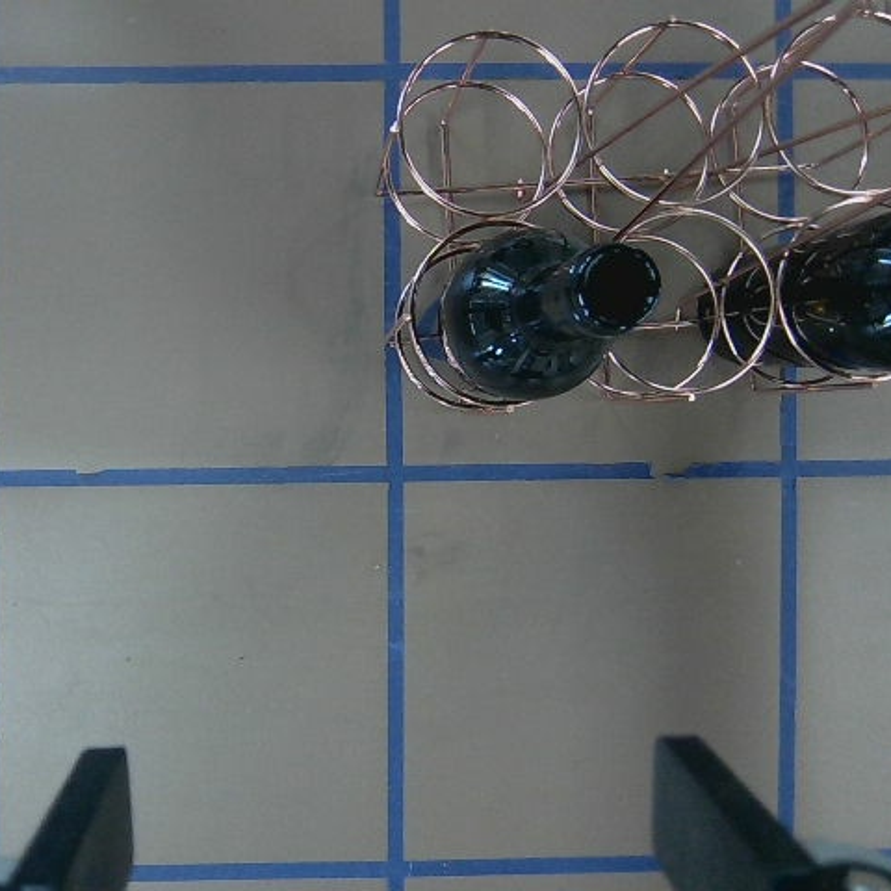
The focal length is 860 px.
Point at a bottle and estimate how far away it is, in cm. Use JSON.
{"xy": [533, 305], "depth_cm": 31.4}
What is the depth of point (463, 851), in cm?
51.9
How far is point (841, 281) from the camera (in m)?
0.370
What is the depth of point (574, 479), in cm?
51.6
